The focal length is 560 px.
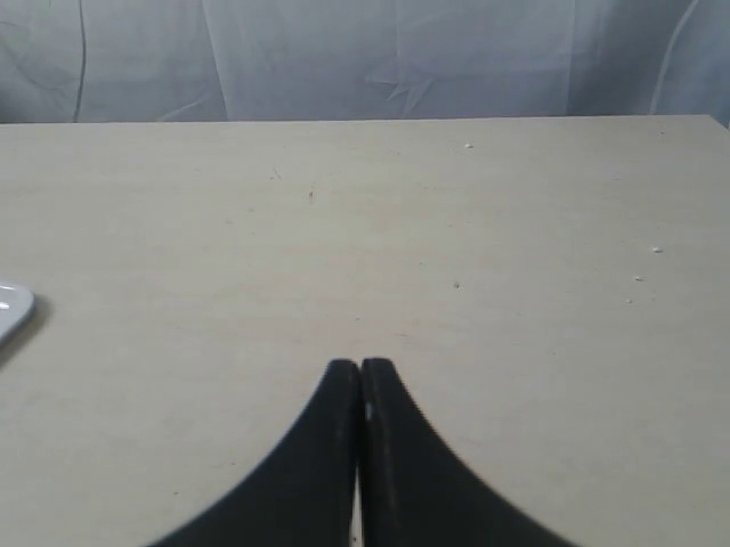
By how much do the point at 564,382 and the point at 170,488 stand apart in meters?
0.228

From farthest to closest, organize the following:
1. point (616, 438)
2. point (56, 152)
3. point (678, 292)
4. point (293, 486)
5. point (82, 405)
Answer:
point (56, 152) > point (678, 292) > point (82, 405) > point (616, 438) > point (293, 486)

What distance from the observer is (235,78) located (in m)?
0.773

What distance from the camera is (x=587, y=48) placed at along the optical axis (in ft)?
2.339

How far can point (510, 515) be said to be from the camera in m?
0.066

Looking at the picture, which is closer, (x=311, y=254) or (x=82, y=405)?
(x=82, y=405)

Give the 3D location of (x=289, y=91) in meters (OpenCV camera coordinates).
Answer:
(-0.102, -0.217, 0.777)

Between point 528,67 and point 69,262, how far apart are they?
1.914ft

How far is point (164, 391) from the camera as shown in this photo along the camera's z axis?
1.127ft

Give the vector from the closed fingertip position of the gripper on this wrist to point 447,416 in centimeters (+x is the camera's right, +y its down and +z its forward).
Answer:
(4.8, 6.3, 20.1)

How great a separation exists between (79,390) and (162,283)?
0.105 metres

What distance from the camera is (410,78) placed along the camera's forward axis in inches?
29.65

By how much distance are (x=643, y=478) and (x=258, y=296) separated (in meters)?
0.265

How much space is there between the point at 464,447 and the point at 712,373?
0.531 ft

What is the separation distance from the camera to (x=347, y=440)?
8.5 centimetres

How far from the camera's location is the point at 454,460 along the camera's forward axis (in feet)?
0.261

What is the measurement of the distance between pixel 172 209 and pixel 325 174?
5.90 inches

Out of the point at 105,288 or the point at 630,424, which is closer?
the point at 630,424

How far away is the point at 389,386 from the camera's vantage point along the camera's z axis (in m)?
0.102

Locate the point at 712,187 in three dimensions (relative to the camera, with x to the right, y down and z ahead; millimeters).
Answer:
(319, -57, 520)

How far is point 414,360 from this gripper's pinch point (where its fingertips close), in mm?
241

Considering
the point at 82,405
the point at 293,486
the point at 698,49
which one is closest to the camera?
the point at 293,486

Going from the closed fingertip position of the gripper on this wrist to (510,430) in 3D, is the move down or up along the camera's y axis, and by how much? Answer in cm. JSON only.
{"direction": "down", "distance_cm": 6.8}

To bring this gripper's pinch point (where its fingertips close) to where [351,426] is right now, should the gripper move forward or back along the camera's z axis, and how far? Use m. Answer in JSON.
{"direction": "back", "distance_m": 0.030}

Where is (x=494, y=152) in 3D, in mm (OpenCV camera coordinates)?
(138, -102, 593)

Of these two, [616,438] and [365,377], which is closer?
[365,377]

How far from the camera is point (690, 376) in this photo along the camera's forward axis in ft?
1.113
